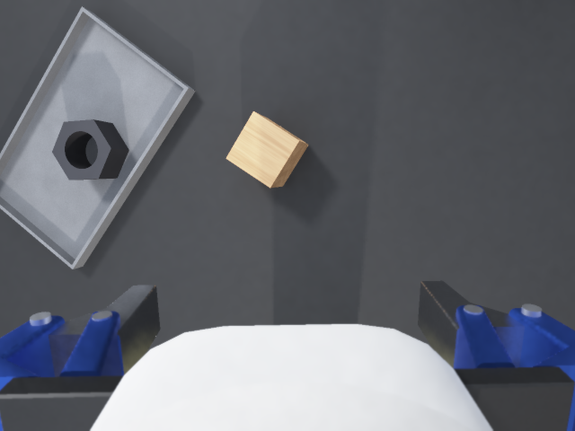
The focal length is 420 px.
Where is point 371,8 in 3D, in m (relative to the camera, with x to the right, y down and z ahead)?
(0.051, -0.127, 0.255)

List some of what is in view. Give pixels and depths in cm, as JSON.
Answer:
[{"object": "tray", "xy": [75, 92], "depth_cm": 30.1}, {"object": "cube", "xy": [267, 151], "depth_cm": 24.5}, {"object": "nut", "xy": [76, 147], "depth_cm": 29.5}]

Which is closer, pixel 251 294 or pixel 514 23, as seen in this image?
pixel 514 23

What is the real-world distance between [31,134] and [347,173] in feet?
0.759

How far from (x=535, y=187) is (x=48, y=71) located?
1.075 ft

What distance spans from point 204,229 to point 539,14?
0.244 m

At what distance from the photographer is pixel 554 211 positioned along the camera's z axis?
0.244m

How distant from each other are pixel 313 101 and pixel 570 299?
198 millimetres

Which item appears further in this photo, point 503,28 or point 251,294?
point 251,294

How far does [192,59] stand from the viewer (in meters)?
0.283

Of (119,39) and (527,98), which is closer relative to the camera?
(527,98)

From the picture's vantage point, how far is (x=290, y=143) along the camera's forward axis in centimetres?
24.2

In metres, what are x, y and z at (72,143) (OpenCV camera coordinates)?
(-0.146, -0.049, 0.289)

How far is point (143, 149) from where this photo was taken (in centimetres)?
29.4

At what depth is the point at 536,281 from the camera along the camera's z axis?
24.9 cm

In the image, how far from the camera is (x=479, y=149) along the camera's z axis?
24.9 cm

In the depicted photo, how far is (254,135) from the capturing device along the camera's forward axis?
246 mm

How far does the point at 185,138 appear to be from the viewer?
0.290 m
